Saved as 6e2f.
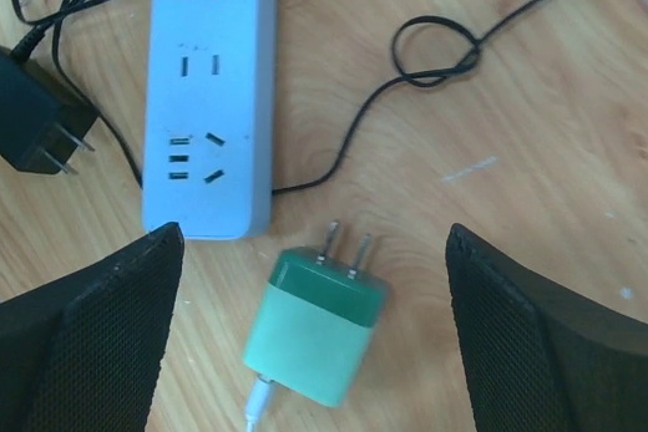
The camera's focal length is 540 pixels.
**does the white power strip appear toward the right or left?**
left

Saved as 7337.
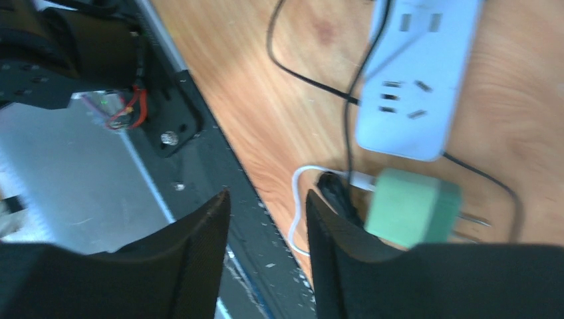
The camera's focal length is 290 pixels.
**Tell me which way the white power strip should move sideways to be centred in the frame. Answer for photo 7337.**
left

